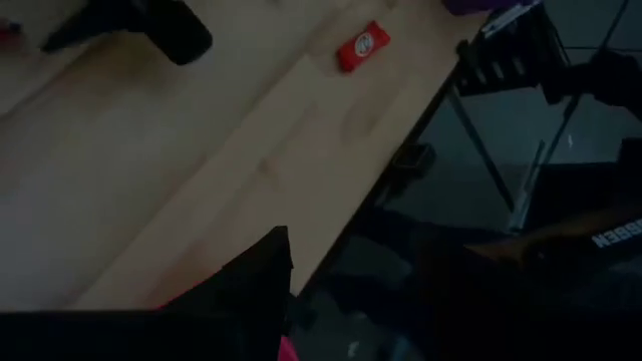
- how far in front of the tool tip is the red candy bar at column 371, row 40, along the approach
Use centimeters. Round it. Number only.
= 38
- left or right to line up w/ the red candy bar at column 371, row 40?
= right
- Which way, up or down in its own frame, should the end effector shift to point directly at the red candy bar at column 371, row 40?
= up
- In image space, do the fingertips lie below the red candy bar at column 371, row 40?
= yes
